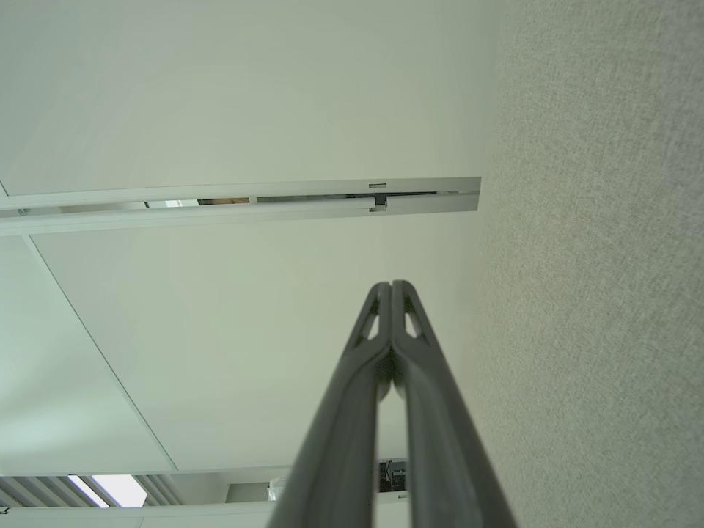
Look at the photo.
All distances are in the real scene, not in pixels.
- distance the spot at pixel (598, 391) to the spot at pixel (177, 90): 74.8 centimeters
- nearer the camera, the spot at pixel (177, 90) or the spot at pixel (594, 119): the spot at pixel (594, 119)
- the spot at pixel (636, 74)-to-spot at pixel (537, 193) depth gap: 9.9 centimeters
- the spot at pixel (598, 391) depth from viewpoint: 19.6 centimeters
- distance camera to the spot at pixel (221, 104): 66.6 centimeters
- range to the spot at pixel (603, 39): 18.0 centimeters
